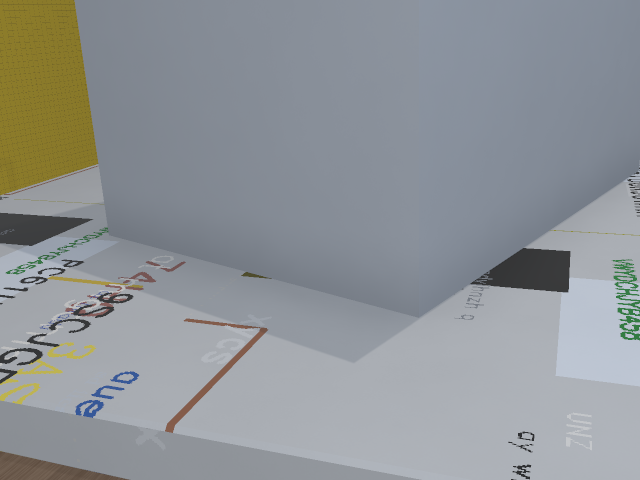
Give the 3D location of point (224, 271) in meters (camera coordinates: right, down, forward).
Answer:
(-0.058, 0.019, 0.409)

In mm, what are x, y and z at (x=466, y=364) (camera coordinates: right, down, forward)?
(62, 53, 288)

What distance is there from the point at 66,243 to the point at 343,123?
0.810ft

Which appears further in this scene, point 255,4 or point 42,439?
point 255,4

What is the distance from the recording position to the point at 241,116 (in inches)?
14.75

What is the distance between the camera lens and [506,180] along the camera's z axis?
1.278 ft

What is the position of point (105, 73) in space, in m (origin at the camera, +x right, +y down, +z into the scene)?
(-0.140, -0.109, 0.443)

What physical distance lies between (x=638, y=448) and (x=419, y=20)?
7.39 inches

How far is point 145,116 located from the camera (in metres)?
0.43

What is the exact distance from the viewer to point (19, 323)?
0.35m

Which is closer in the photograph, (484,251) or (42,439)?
(42,439)

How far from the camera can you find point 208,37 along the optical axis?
0.37 metres

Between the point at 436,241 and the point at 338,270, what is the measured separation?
5.6 centimetres

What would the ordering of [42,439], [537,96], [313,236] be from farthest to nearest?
[537,96]
[313,236]
[42,439]

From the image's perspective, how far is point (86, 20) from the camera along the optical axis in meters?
0.44

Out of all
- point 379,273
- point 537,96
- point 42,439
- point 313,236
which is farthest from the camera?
point 537,96

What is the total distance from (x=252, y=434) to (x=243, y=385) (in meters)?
0.04

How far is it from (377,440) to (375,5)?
187 millimetres

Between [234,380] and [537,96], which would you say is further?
[537,96]

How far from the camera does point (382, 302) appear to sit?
346 mm

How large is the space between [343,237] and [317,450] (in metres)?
0.14

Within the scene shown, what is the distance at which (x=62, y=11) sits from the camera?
8.895ft

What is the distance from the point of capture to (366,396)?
0.875 feet
